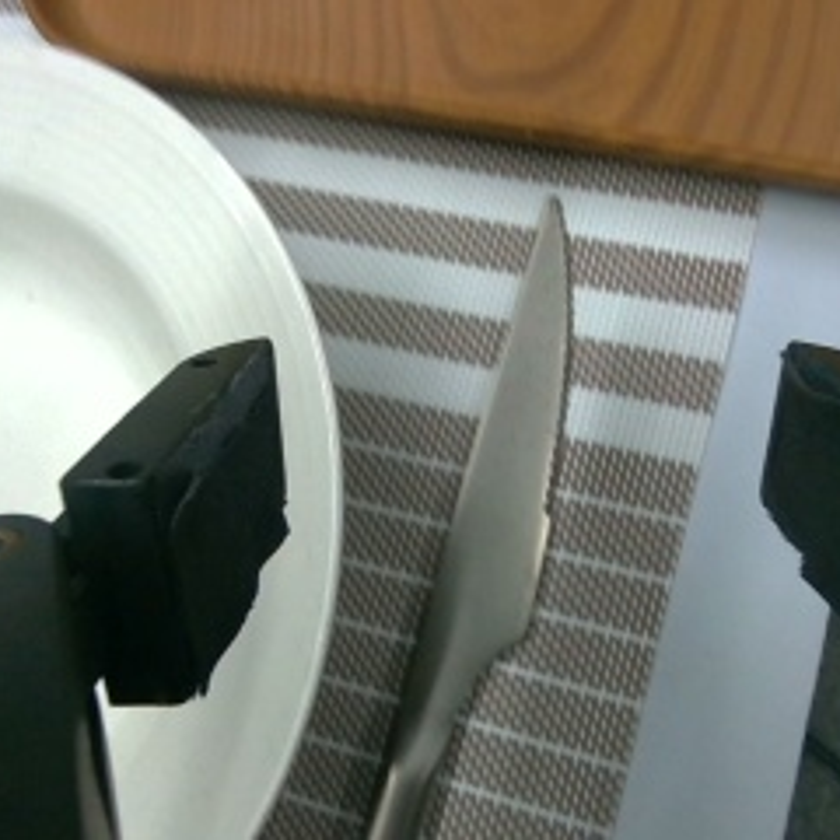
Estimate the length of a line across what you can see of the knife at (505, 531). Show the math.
True span ≈ 2.1 cm
Edge pixels: (451, 515), (545, 543)
Span in the image = √((545 − 451)² + (543 − 515)²) = 98 px
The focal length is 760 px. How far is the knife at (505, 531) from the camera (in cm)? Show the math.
Distance from the camera = focal length × true span / span in the image = 760 × 2.1 / 98 = 16.3 cm
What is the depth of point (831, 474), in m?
0.094
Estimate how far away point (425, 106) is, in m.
0.175
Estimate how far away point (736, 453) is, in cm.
15.9
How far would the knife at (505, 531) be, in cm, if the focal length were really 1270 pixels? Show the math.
Distance from the camera = focal length × true span / span in the image = 1270 × 2.1 / 98 = 27.2 cm
